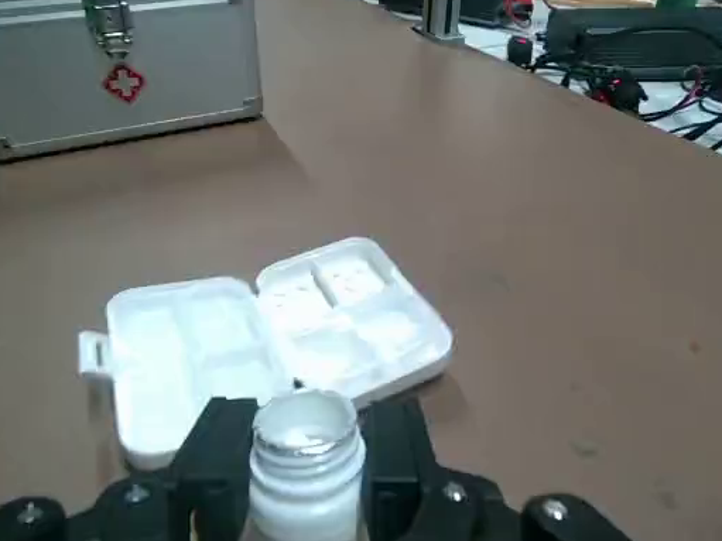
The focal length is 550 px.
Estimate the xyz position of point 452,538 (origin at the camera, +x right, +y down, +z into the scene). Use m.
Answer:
(0.015, 0.044, 0.091)

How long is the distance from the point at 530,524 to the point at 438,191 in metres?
0.349

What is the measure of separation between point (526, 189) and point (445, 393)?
222 mm

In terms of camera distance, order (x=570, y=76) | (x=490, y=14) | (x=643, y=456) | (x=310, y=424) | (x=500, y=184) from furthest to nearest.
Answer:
(x=490, y=14), (x=570, y=76), (x=500, y=184), (x=643, y=456), (x=310, y=424)

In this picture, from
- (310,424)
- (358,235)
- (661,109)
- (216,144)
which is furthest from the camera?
(661,109)

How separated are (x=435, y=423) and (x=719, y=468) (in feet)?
0.398

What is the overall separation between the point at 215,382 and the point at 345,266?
0.105 m

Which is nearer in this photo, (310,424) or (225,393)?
(310,424)

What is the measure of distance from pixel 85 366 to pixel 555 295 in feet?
0.834

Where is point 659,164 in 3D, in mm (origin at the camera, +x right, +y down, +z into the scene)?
(255, -91, 468)

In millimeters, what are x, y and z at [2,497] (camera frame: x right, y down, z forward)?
(-147, 93, 221)

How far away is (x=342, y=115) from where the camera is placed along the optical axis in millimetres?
549

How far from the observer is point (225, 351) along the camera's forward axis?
0.887 ft

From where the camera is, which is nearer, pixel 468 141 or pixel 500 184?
pixel 500 184

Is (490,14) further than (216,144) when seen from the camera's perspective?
Yes

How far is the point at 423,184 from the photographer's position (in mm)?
436

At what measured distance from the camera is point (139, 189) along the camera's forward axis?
0.425 meters

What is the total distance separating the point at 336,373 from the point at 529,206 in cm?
22.8

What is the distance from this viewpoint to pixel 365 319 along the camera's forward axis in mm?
281

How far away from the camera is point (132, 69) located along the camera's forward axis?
45.5 centimetres

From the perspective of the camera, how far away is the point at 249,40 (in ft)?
1.593

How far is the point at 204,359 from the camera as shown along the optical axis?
0.265 meters

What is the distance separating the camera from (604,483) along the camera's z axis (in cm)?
23.2
